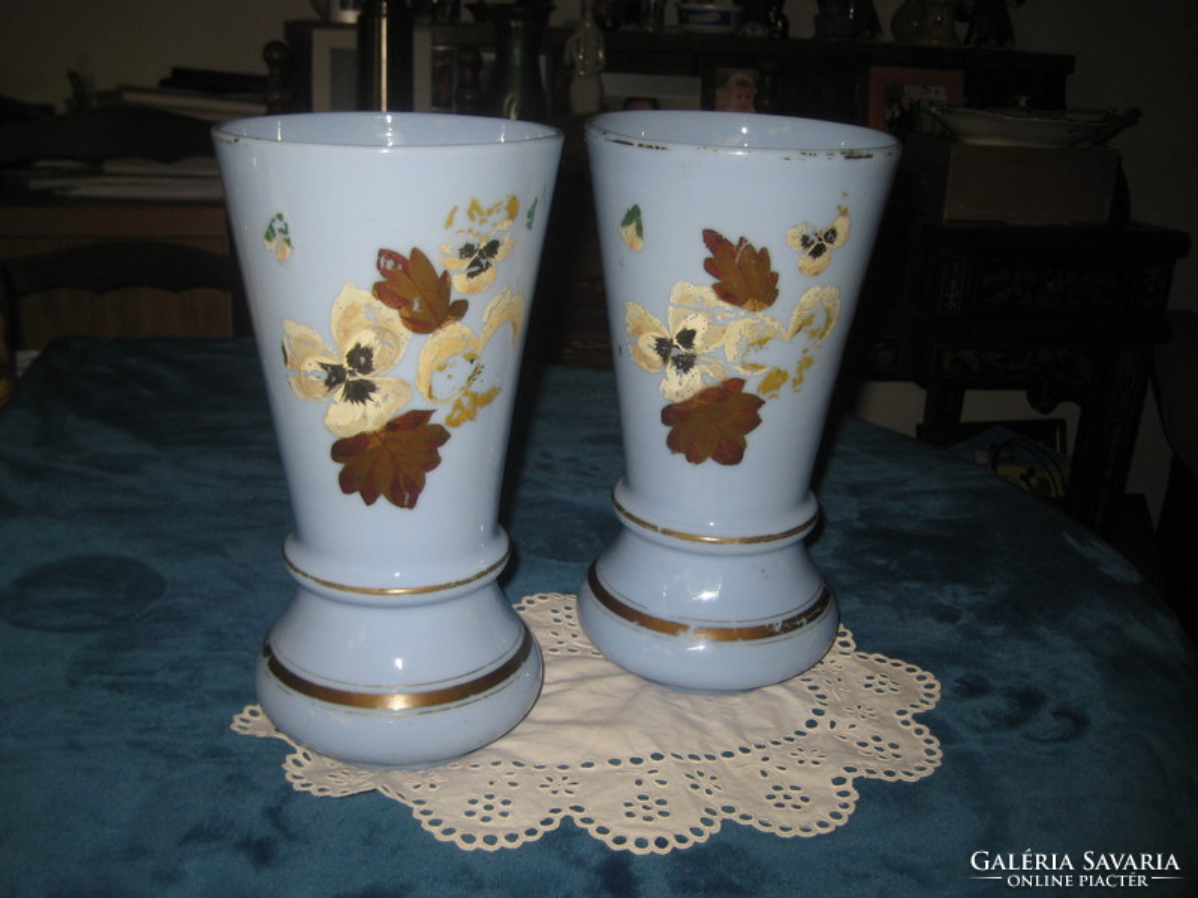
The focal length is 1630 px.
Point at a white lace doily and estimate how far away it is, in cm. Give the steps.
Position in the image: (658, 750)
Opposite edges: (292, 780), (927, 732)
Size in the image = √((927 − 292)² + (780 − 732)²) = 637 px
Actual size ≈ 28.8 cm
Depth = focal length × actual size / size in the image = 1630 × 28.8 / 637 = 73.7 cm
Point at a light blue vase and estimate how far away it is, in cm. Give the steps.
Position in the image: (394, 418)
Opposite edges: (385, 117), (403, 764)
Size in the image = √((403 − 385)² + (764 − 117)²) = 647 px
Actual size ≈ 28.1 cm
Depth = focal length × actual size / size in the image = 1630 × 28.1 / 647 = 70.8 cm
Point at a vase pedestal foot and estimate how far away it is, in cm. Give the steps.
Position in the image: (397, 677)
Opposite edges: (256, 683), (541, 671)
Size in the image = √((541 − 256)² + (683 − 671)²) = 285 px
Actual size ≈ 13.0 cm
Depth = focal length × actual size / size in the image = 1630 × 13.0 / 285 = 74.4 cm
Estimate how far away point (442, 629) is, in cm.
75.1
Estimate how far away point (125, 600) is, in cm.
85.8
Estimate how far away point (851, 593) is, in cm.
90.0
